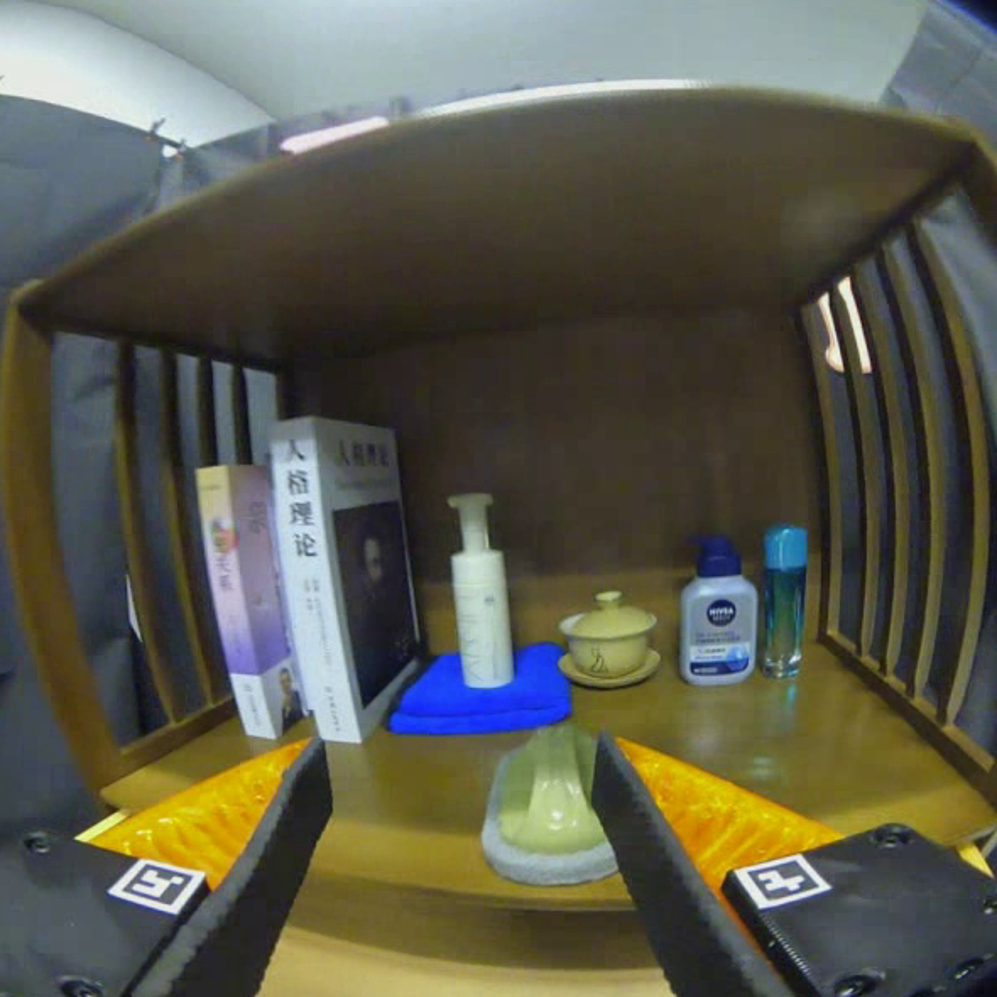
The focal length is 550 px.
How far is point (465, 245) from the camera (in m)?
0.30
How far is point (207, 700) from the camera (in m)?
0.41
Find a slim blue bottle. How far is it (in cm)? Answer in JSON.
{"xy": [784, 600], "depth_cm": 39.4}
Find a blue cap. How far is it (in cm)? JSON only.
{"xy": [719, 558], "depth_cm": 40.1}
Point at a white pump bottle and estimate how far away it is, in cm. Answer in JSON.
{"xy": [482, 600], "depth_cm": 44.1}
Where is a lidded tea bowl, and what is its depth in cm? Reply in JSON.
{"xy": [609, 639], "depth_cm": 42.2}
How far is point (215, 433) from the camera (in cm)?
45.1
